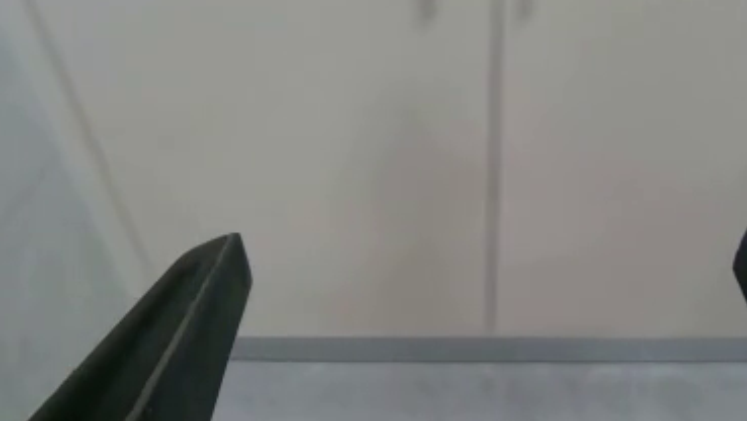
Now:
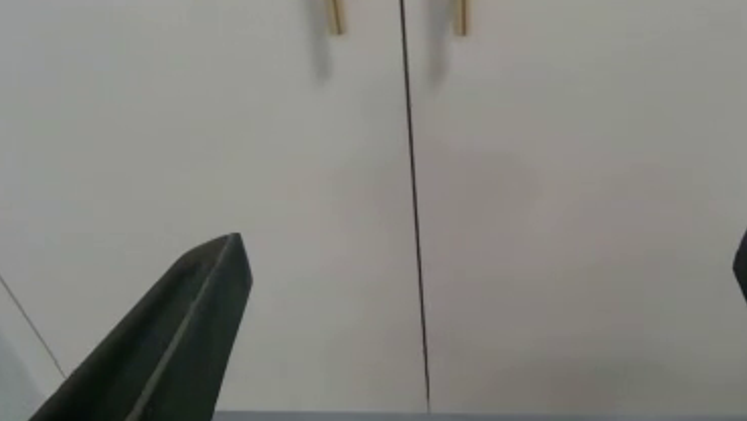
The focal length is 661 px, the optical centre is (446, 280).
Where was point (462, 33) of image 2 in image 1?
out of view
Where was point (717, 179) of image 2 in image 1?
out of view
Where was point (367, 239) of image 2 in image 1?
[451, 164]
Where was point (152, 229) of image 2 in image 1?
[262, 157]
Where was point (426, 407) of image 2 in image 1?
[487, 332]
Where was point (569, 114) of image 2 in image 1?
[635, 45]
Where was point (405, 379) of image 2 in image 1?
[471, 303]
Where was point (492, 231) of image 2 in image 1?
[561, 155]
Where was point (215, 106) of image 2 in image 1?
[333, 40]
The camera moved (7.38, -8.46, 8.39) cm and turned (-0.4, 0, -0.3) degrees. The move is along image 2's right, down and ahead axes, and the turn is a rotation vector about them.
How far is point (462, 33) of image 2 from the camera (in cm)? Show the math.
Same point in image 1: out of view, so can't triangulate
Estimated depth ~ 43.8 cm
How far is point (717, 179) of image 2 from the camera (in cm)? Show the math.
Same point in image 1: out of view, so can't triangulate
Estimated depth ~ 51.9 cm
